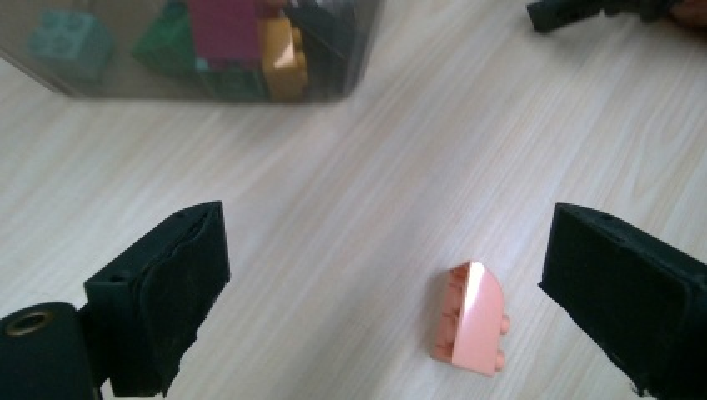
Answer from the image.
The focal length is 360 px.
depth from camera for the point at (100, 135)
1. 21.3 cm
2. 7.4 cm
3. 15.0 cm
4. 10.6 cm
1. 21.3 cm
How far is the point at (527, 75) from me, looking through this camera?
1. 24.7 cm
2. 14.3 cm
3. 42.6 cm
1. 24.7 cm
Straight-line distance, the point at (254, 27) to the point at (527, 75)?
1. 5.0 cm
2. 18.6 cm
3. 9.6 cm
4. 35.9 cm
2. 18.6 cm
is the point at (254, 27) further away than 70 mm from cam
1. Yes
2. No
1. Yes
